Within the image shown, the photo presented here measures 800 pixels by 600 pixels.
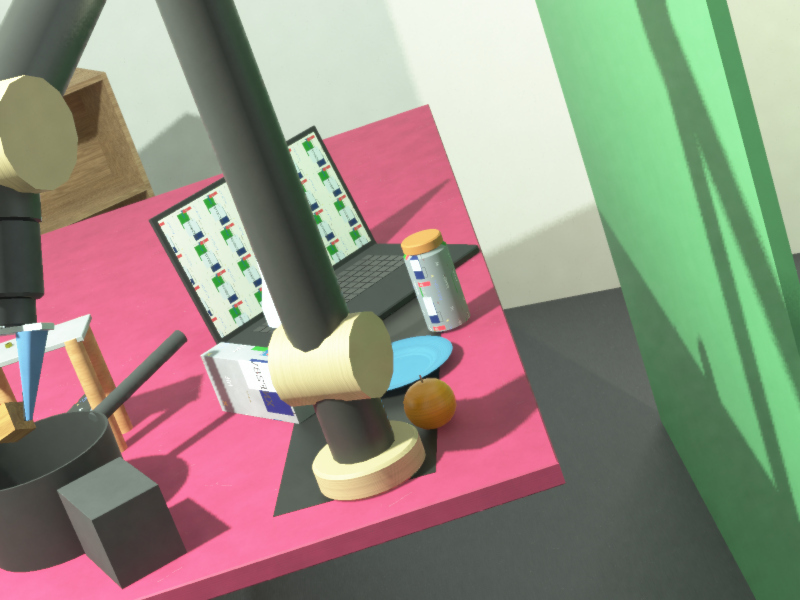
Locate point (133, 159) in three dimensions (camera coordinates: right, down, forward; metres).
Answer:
(-0.630, -0.332, 3.834)

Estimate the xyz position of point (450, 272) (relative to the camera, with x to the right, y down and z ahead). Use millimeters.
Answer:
(69, -38, 2226)

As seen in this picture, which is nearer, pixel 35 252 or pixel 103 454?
pixel 35 252

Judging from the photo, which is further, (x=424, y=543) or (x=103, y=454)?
(x=424, y=543)

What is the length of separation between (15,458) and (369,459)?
52.3cm

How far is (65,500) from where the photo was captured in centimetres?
191.3

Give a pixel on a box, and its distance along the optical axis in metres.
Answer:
[122,522], 1.840 metres

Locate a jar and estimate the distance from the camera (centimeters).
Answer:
[435, 281], 221.7 centimeters

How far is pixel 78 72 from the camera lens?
3.885 metres

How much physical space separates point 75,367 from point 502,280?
103.62 inches

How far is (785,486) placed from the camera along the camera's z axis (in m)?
2.178

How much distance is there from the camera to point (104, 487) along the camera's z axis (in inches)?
74.56

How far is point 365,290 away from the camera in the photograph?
8.149ft

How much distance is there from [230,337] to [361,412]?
0.665 metres

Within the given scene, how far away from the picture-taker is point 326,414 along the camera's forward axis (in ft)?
6.102

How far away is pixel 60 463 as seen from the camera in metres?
2.132

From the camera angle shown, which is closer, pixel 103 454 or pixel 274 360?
pixel 274 360

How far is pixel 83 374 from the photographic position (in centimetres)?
219.2

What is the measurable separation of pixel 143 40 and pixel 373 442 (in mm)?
3057
